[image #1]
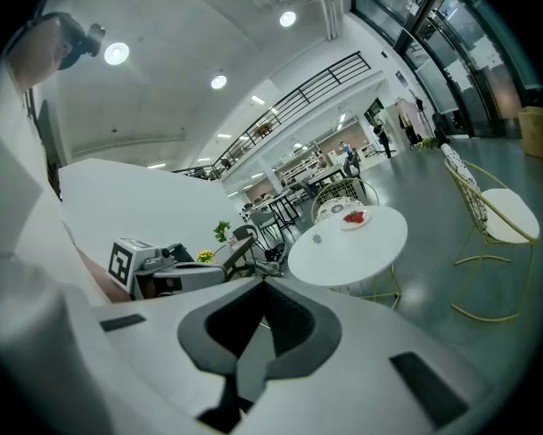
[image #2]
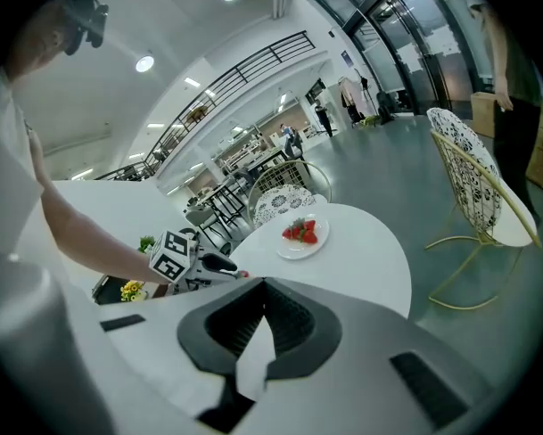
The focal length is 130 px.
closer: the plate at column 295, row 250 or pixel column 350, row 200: the plate at column 295, row 250
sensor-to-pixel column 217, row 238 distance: 259 centimetres
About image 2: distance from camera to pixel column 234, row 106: 332 centimetres
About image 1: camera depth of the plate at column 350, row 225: 54 centimetres
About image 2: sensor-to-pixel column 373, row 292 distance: 17 centimetres
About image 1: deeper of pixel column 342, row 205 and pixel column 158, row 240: pixel column 158, row 240
